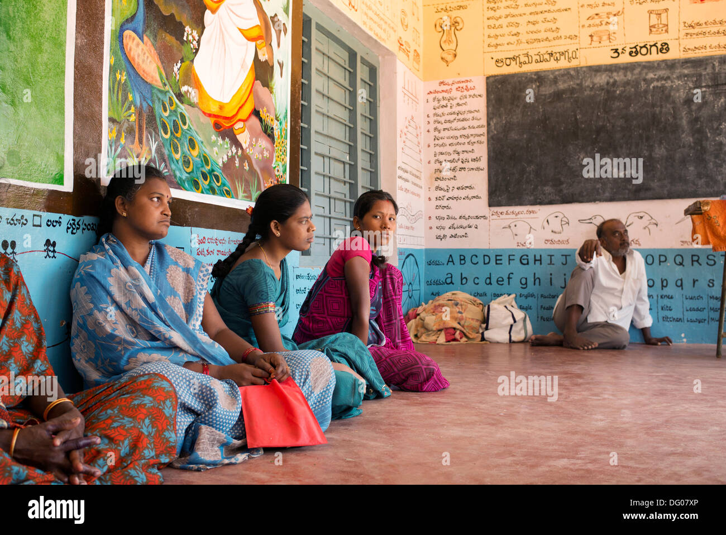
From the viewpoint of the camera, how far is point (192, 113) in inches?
123

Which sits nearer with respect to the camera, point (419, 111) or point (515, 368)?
point (515, 368)

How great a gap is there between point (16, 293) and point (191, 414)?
2.11 feet

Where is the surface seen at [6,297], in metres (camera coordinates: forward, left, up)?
(1.74, 0.99, -0.08)

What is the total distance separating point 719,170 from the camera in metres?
5.80

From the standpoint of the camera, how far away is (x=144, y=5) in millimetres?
2777

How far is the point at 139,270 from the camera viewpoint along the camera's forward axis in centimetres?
225

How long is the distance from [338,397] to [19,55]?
1.73 meters

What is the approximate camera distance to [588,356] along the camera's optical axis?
4.92m

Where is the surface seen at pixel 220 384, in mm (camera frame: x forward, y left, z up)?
(2117, 481, -396)

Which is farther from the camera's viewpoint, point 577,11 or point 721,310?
point 577,11

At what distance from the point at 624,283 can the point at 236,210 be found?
3636mm

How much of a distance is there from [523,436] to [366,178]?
12.7 ft

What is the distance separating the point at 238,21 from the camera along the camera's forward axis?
352 cm

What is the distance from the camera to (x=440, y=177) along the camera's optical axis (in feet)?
22.1

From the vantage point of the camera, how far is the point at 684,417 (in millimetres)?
2664

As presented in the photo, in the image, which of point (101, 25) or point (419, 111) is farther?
point (419, 111)

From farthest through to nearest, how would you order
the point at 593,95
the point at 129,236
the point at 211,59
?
the point at 593,95, the point at 211,59, the point at 129,236

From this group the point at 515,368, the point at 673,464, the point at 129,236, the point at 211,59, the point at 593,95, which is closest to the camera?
the point at 673,464

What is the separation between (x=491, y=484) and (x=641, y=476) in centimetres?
46

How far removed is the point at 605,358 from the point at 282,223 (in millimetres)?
3065

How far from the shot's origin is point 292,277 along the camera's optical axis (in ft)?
13.9

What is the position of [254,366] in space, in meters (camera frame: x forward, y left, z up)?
(2.30, 0.40, -0.36)
